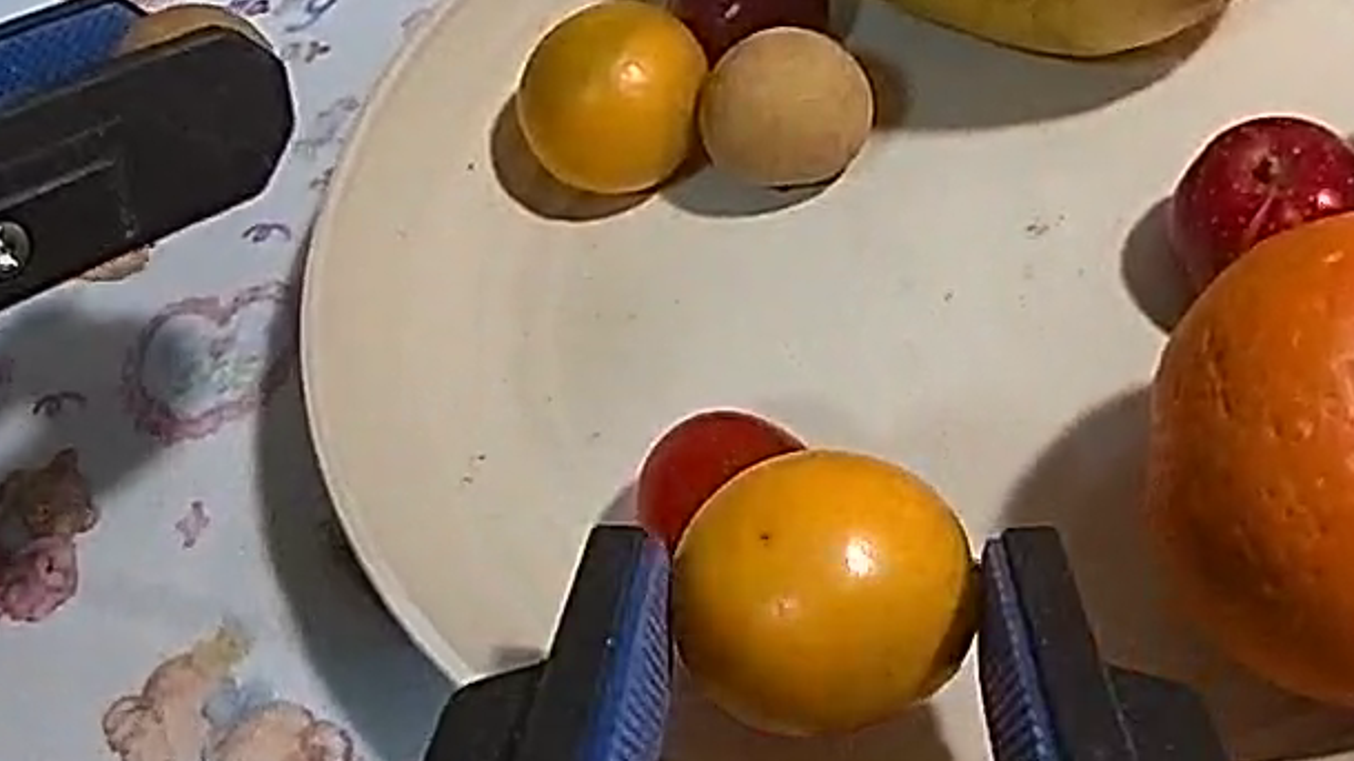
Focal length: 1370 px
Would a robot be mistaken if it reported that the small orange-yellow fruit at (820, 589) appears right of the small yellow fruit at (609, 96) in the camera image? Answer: no
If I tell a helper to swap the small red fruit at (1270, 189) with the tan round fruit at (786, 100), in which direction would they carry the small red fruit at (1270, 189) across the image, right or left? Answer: left
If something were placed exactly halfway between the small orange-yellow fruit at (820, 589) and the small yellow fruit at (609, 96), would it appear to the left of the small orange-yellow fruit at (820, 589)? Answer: yes
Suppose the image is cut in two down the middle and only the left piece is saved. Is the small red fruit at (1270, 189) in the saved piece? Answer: no
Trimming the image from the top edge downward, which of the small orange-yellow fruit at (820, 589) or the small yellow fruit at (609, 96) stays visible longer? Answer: the small orange-yellow fruit
